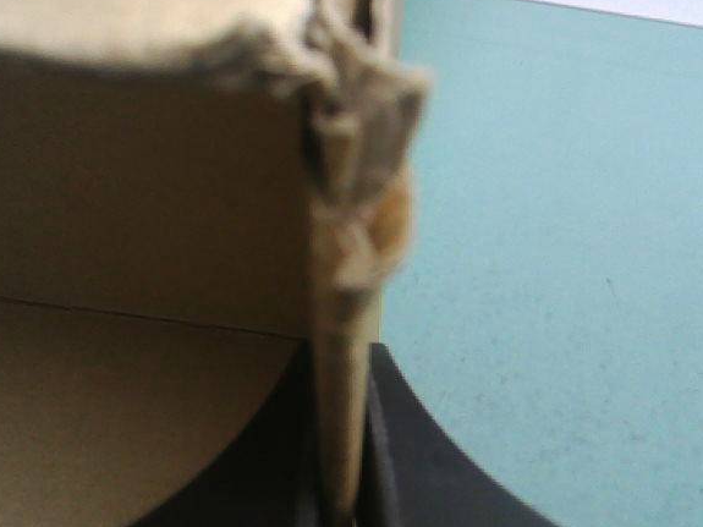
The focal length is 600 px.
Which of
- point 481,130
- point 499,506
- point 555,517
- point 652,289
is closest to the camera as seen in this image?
point 499,506

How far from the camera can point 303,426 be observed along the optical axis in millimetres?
88

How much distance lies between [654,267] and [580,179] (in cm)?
5.7

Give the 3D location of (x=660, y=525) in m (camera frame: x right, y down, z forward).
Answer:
(0.107, 0.090, 0.220)

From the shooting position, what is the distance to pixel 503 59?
14.19 inches

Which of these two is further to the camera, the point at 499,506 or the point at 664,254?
the point at 664,254

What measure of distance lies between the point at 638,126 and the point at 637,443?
0.18 m

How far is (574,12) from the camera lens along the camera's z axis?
1.272 ft

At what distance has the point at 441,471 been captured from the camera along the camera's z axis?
7.8cm

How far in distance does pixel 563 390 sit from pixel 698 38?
0.859 feet

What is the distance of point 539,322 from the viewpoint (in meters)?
0.26

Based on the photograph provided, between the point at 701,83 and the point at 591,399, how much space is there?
217 millimetres

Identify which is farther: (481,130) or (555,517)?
(481,130)

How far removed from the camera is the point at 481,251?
0.28 m

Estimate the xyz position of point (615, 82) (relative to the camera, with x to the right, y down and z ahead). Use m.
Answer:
(0.152, -0.105, 0.351)

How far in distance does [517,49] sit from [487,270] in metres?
0.17

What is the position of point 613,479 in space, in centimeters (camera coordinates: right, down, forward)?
(9.4, 7.8, 22.9)

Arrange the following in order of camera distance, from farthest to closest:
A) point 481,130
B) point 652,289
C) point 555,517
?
1. point 481,130
2. point 652,289
3. point 555,517

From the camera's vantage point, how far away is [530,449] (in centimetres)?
23.4

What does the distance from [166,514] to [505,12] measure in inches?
15.33

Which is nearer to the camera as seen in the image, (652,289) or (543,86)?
(652,289)

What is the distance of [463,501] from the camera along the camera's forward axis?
0.07m

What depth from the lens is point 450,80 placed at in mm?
349
